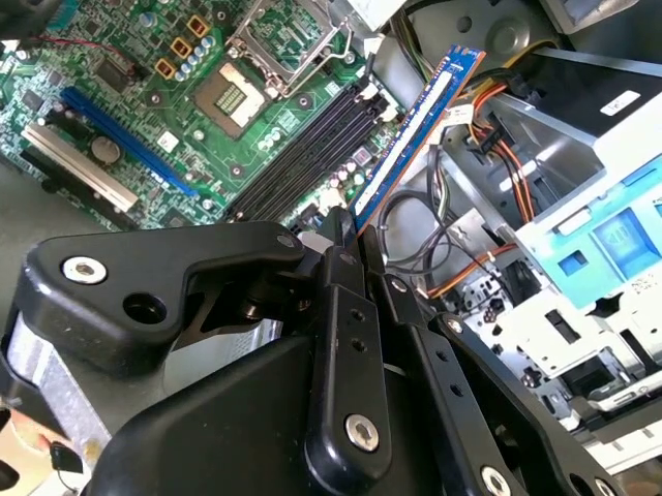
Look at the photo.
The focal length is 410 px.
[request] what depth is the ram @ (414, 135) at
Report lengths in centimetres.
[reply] 14.7 cm.
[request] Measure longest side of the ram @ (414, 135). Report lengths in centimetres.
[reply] 7.0 cm.
